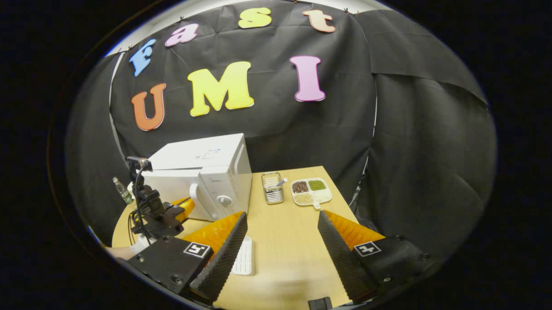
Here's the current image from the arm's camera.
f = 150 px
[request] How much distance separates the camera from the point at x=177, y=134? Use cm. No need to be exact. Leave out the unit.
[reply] 72
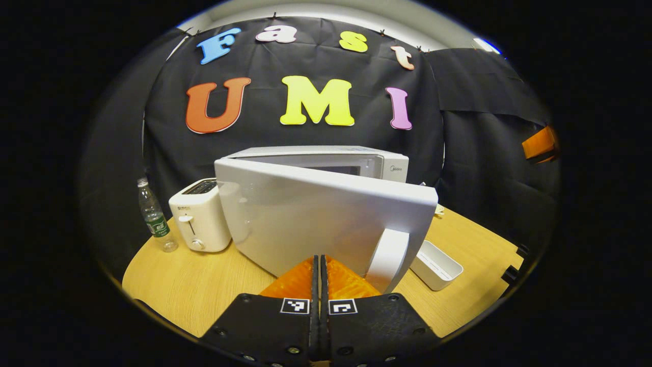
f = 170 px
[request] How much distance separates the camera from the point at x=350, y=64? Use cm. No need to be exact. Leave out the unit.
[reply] 62
